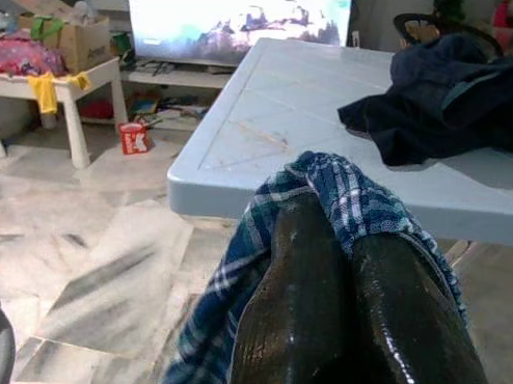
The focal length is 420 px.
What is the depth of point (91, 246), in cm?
134.6
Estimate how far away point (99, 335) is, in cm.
107.3
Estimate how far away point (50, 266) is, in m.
1.253
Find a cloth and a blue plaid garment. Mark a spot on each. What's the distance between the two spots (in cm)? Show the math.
Cloth: pixel (453, 103), depth: about 50.2 cm
Blue plaid garment: pixel (360, 209), depth: about 7.5 cm
Difference in the image plane: about 20.0 cm
Depth difference = 50.2 - 7.5 = 42.7 cm
Straight-line distance = sqrt(difference in the image plane^2 + depth difference^2) = sqrt(20.0^2 + 42.7^2) = 47.2 cm
